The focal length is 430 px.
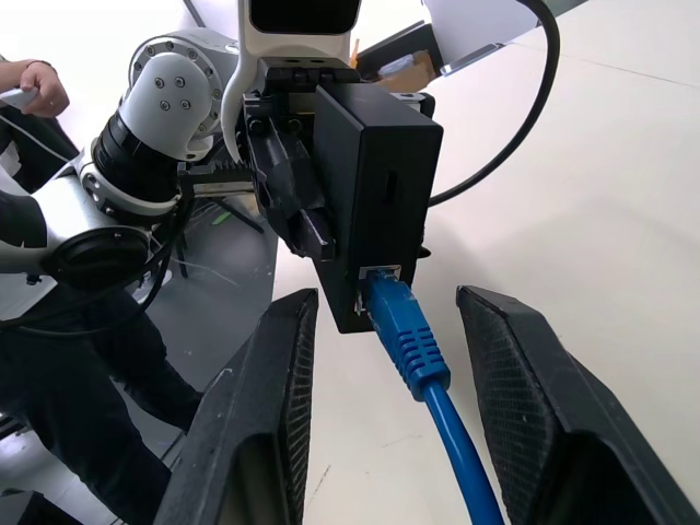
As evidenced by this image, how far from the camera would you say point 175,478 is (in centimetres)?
5.4

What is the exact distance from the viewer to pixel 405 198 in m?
0.100

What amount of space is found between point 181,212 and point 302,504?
24.4cm

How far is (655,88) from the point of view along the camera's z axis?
34.5 cm

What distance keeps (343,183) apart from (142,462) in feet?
3.500

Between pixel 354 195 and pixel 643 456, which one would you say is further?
pixel 354 195

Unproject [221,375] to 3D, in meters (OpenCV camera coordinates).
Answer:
(-0.019, 0.018, 0.067)

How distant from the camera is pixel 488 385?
8.1 cm

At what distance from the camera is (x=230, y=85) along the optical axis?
6.96 inches

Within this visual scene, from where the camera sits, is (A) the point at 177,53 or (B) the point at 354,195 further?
(A) the point at 177,53

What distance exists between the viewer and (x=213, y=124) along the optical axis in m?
0.242

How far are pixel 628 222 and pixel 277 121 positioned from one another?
21.7 centimetres

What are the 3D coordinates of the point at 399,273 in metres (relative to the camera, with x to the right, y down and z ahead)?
(0.014, 0.003, 0.112)

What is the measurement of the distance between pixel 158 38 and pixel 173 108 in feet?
0.113

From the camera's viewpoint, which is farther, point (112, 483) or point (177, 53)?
point (112, 483)

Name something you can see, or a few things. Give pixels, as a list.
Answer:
- blue Ethernet cable [407,345]

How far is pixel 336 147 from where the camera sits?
0.349 ft

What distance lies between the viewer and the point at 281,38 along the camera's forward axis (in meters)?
0.164
